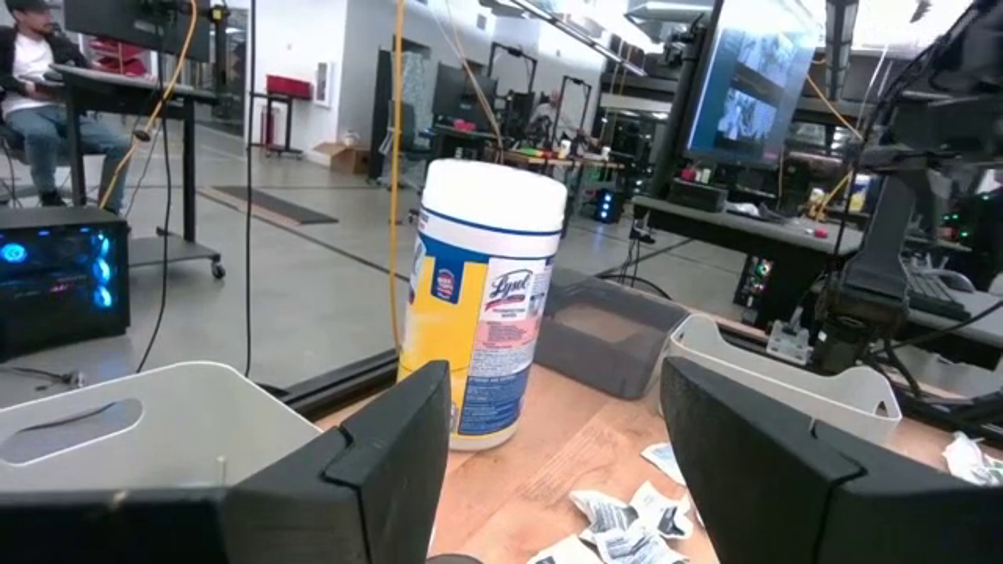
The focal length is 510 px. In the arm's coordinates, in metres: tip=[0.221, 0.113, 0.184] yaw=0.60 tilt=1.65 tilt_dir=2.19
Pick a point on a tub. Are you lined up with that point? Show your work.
Tub: at (488, 298)
Going straight down, the gripper lands: below the picture
Offset right in the picture ≈ -0.015 m
Offset up in the picture ≈ 0.237 m
Picture right, in the arm's axes = (cos(yaw), sin(yaw)) = (cos(0.60), sin(0.60)) = (0.825, 0.565)
Picture up, in the arm's axes = (-sin(yaw), cos(yaw)) = (-0.565, 0.825)
Move = offset right × picture right + offset up × picture up = -0.015 × (0.825, 0.565) + 0.237 × (-0.565, 0.825) = (-0.146, 0.187) m
Target = tip + move = (0.221, 0.113) + (-0.146, 0.187) = (0.075, 0.300) m
Length of the move = √((-0.146)² + 0.187²) = 0.237 m
Lined up (within 0.02 m)? 0.237 ≥ 0.02, so no
